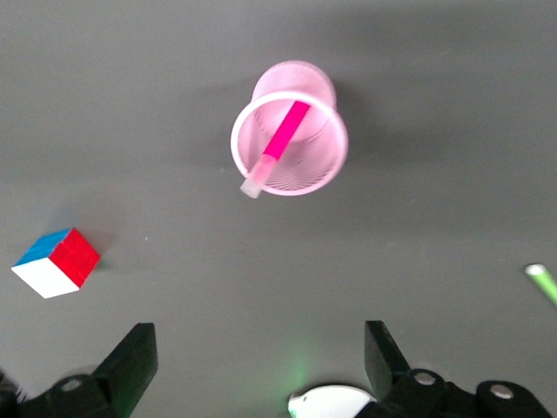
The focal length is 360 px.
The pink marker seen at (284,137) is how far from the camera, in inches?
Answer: 12.0
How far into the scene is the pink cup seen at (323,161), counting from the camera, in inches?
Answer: 12.4
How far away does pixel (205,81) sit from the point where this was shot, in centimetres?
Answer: 35.0
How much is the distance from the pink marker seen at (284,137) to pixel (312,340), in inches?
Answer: 15.8
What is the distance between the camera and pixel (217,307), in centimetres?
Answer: 55.7
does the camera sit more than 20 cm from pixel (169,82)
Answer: Yes
